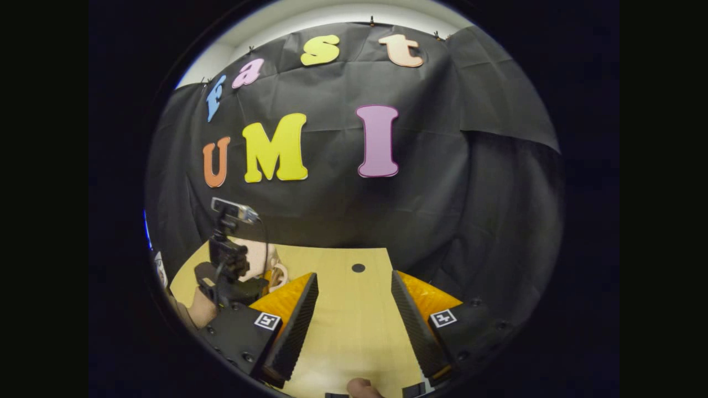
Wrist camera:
distance from camera to the surface at (273, 111), in millimetres? No need to be exact. Answer: 634
how far away is the surface at (482, 159) from the camera in this shot
Give it in millimetres. No need to be exact. Answer: 631
How much distance lies between the surface at (307, 255) and the surface at (273, 111), point to point, in millimetres? No need to be exact. Answer: 769
